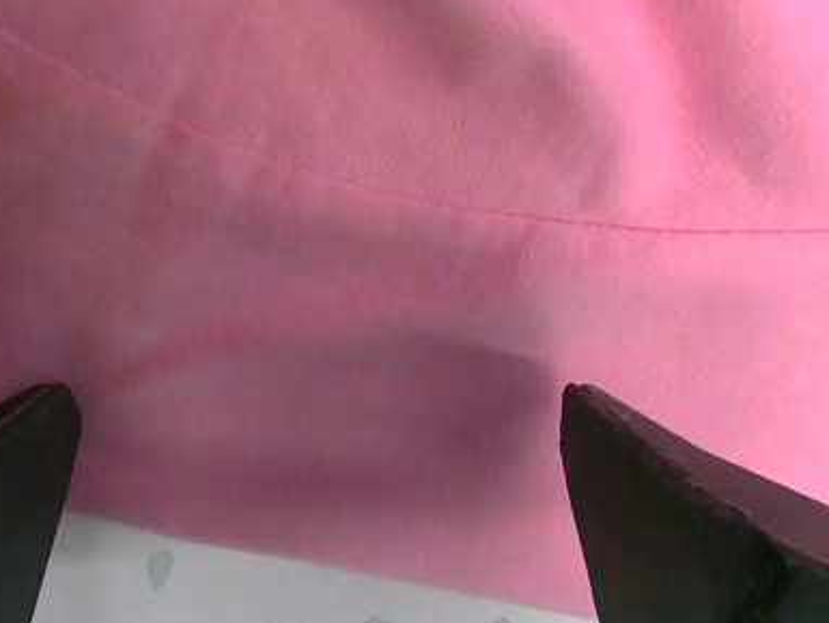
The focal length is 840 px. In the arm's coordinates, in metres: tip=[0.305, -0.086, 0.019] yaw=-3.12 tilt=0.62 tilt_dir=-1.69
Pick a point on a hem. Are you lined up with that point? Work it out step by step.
Hem: pixel (369, 432)
Going straight down, the gripper lands at: (311, 387)
Offset right in the image: about 0.011 m
Offset up in the image: about -0.009 m
Image right, in the arm's axes = (cos(yaw), sin(yaw)) = (cos(-3.12), sin(-3.12)) = (-1.000, -0.022)
Image up, in the arm's axes = (-sin(yaw), cos(yaw)) = (0.022, -1.000)
Move = offset right * image right + offset up * image up = 0.011 * (-1.000, -0.022) + (-0.009) * (0.022, -1.000) = (-0.011, 0.009) m
New position = tip + move = (0.305, -0.086) + (-0.011, 0.009) = (0.294, -0.077) m
Distance to move = sqrt((-0.011)^2 + 0.009^2) = 0.014 m
Lined up (within 0.02 m)? 0.014 < 0.02, so yes
